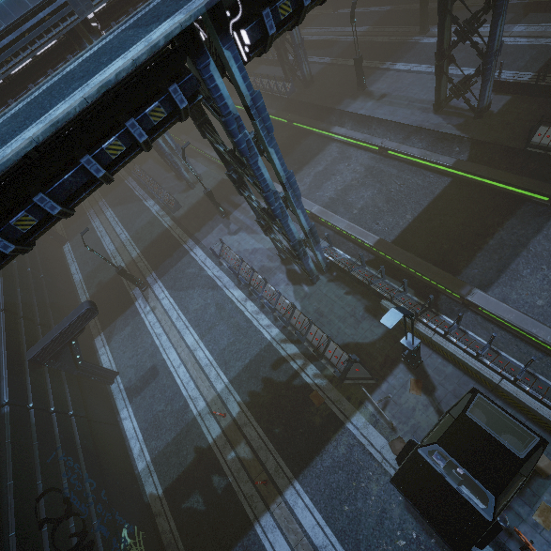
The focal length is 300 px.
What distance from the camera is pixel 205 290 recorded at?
18.6 meters

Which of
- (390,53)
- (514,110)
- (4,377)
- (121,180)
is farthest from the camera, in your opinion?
(121,180)

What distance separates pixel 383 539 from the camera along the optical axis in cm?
1009

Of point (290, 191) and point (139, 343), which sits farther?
point (139, 343)

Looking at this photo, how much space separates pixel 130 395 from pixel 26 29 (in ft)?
64.9

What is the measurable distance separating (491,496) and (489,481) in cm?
33

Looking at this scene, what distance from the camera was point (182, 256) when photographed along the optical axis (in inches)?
831

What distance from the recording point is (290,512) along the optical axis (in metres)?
11.3

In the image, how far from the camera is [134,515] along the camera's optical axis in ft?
40.7

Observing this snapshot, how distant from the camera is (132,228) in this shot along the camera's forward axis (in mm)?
25457

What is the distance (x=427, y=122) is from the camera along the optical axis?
62.6 ft

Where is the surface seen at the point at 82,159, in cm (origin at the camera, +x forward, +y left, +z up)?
(669, 443, 267)

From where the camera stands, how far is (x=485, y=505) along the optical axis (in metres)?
8.32

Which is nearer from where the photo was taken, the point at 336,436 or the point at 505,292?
the point at 336,436

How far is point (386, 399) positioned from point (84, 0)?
955 inches

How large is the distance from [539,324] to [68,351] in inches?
810

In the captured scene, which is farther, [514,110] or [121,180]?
[121,180]

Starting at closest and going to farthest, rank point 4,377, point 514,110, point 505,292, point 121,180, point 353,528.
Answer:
point 353,528 → point 4,377 → point 505,292 → point 514,110 → point 121,180

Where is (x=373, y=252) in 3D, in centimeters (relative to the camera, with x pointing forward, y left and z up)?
(1673, -537, 132)

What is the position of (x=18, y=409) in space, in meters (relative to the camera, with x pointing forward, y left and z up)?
(11.40, 9.84, -5.11)

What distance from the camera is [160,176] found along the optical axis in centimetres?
2838

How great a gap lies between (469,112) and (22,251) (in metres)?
23.0

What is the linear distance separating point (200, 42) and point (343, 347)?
12.1 m
